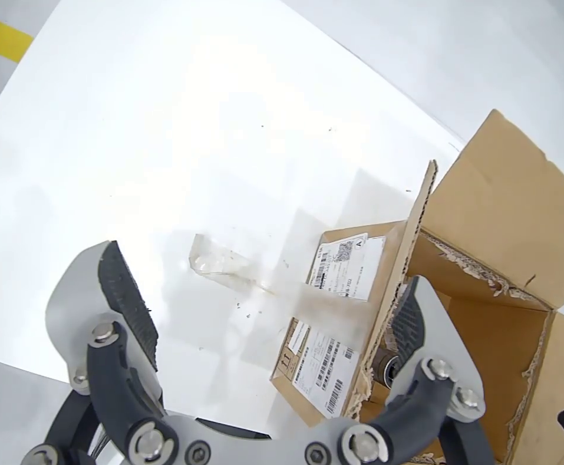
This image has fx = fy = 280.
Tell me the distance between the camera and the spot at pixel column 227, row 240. Roughly 38.3 centimetres.
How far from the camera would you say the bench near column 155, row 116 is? Roughly 35.6 centimetres.
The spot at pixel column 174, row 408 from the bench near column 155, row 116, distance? Roughly 38.0 centimetres.
